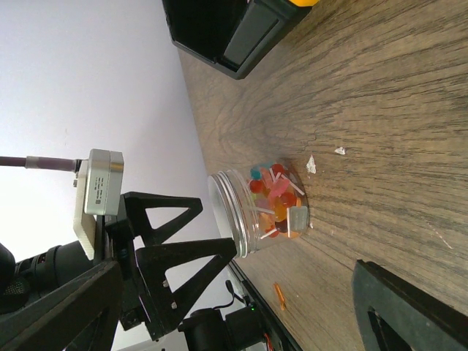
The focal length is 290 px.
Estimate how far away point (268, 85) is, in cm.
26.8
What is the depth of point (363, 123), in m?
0.164
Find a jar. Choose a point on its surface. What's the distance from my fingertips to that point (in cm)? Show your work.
Where the fingertips would meet: at (237, 278), depth ~ 9.5 cm
Jar: at (259, 200), depth ~ 25.1 cm
Ahead = object depth - fingertip depth = 25.1 - 9.5 = 15.6 cm
Right of the fingertips ~ 2.2 cm
Down from the fingertips ~ -1.2 cm
Total distance = sqrt(ahead**2 + right**2 + down**2) = sqrt(15.6**2 + 2.2**2 + (-1.2)**2) = 15.8 cm
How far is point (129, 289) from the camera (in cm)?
21.3
